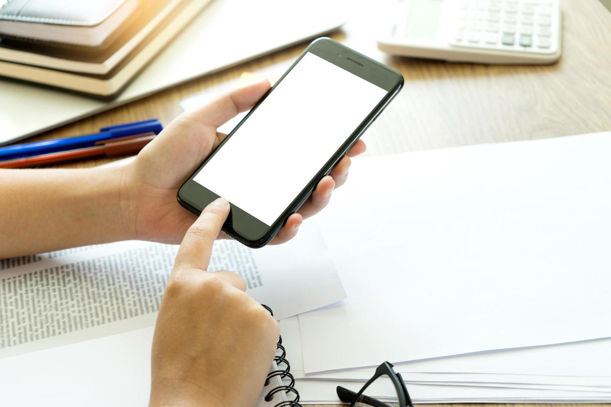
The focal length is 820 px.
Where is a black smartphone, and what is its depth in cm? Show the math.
Position in the image: (291, 140)
Edges: (198, 213), (370, 60)
Size in the image = sqrt((370 - 198)^2 + (213 - 60)^2) = 230 px
Physical size: about 14.0 cm
Distance = focal length * physical size / size in the image = 820 * 14.0 / 230 = 49.9 cm
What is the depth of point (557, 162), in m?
0.53
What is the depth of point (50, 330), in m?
0.47
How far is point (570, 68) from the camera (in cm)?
57.6
